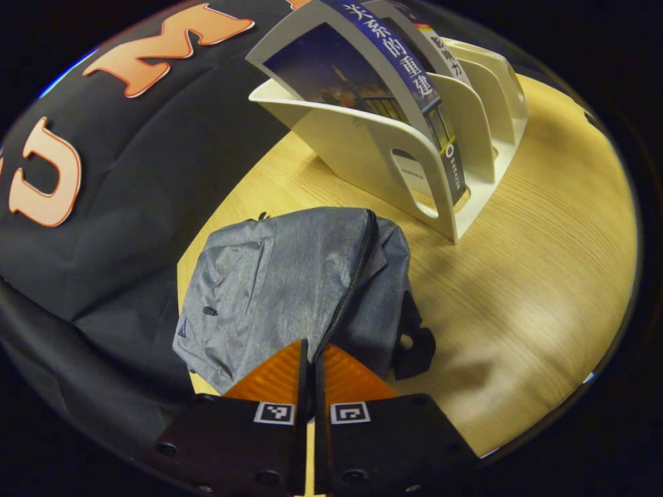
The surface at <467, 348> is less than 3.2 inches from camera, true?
no
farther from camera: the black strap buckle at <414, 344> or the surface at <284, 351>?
the black strap buckle at <414, 344>
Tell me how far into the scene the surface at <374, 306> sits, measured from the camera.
6.8 inches
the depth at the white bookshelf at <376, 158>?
6.4 inches
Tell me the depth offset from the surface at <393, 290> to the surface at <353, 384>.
-3.6 inches
